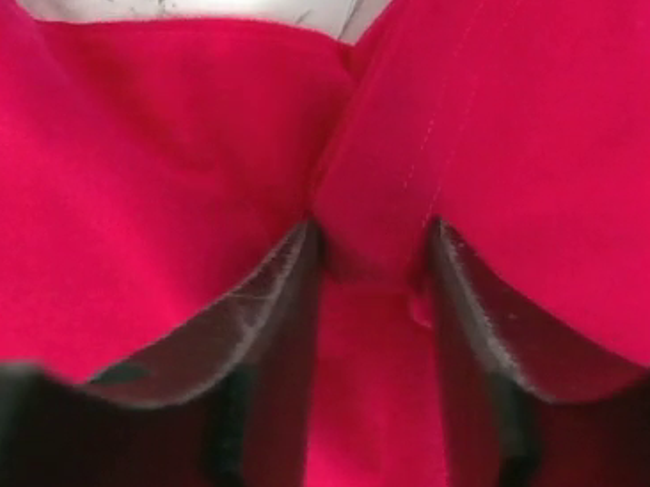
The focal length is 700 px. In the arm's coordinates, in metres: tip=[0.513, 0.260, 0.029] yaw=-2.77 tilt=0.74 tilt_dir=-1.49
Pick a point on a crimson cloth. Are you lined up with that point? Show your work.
Crimson cloth: pixel (386, 160)
Where the gripper would land if lowered straight down: (370, 238)
Offset right in the image ≈ 0.003 m
Offset up in the image ≈ 0.017 m
Image right, in the arm's axes = (cos(yaw), sin(yaw)) = (cos(-2.77), sin(-2.77)) = (-0.932, -0.363)
Image up, in the arm's axes = (-sin(yaw), cos(yaw)) = (0.363, -0.932)
Move = offset right × image right + offset up × image up = 0.003 × (-0.932, -0.363) + 0.017 × (0.363, -0.932) = (0.003, -0.017) m
Target = tip + move = (0.513, 0.260) + (0.003, -0.017) = (0.516, 0.243) m
Length of the move = √(0.003² + (-0.017)²) = 0.017 m
Lined up (within 0.02 m)? 0.017 < 0.02, so yes
